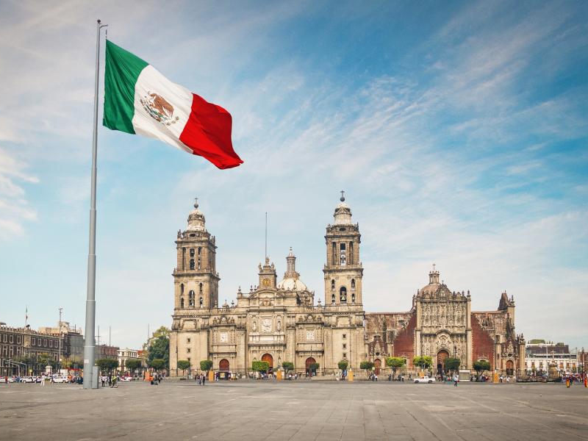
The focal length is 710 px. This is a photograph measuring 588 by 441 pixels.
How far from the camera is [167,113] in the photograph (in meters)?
20.4

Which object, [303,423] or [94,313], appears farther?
[303,423]

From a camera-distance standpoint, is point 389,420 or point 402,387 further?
point 402,387

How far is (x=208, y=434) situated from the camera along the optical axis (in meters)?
19.9

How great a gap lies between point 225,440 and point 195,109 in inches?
366

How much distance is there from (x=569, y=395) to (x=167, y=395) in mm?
28564

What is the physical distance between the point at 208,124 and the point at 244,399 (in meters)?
22.6

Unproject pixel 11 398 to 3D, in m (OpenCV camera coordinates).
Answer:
(-12.05, 7.57, 29.83)

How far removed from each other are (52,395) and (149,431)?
872 cm

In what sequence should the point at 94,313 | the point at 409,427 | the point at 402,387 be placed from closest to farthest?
1. the point at 94,313
2. the point at 409,427
3. the point at 402,387

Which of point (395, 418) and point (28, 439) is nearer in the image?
point (28, 439)

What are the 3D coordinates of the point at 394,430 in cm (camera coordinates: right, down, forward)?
(319, 668, 2266)

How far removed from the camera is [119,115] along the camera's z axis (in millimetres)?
20285

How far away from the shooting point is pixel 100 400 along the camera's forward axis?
23.8m

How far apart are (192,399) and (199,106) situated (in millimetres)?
22089

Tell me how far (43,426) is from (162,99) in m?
9.73

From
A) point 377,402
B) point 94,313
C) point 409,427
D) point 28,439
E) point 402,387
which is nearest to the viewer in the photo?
point 28,439

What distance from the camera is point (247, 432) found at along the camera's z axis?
2089cm

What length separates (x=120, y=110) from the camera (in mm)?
20318

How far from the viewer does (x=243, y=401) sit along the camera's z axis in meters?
37.0

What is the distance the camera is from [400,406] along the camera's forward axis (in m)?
35.1

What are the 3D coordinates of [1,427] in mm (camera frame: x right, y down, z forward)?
(-8036, 5676, 19188)

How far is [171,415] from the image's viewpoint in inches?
1004
